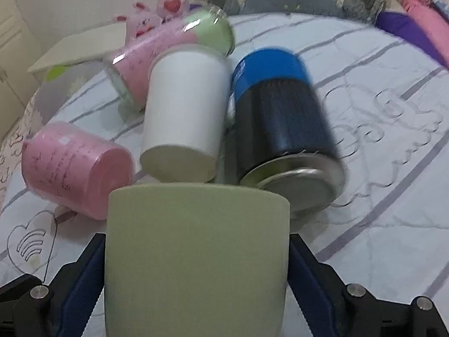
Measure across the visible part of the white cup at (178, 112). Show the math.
True span ≈ 5.5 cm
Edge pixels: (146, 108), (224, 119)
Span in pixels = √((224 − 146)² + (119 − 108)²) = 79 px
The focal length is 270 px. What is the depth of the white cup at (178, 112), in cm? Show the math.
Depth = focal length × true span ÷ span in pixels = 270 × 5.5 ÷ 79 = 18.8 cm
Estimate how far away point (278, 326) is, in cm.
9.1
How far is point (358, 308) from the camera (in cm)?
6.2
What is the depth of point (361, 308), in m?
0.061
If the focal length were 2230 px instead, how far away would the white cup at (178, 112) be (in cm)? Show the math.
Depth = focal length × true span ÷ span in pixels = 2230 × 5.5 ÷ 79 = 155.3 cm
